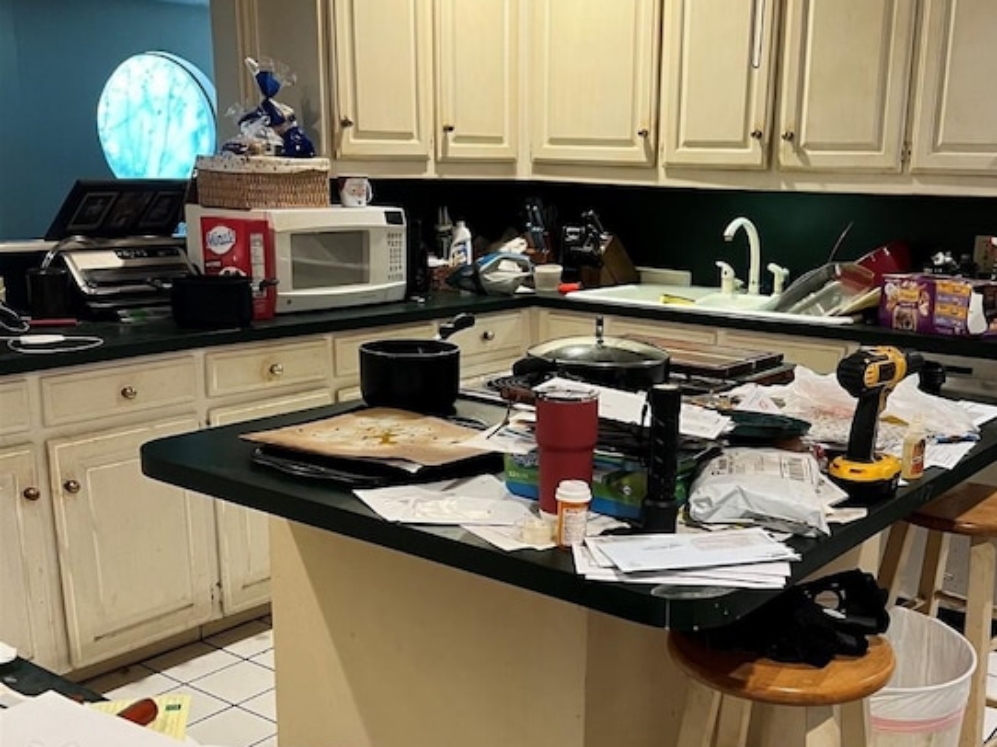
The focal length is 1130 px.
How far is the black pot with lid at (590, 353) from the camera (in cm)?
198.3
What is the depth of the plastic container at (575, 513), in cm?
152.3
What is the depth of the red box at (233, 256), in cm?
334.2
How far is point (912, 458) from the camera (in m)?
1.865
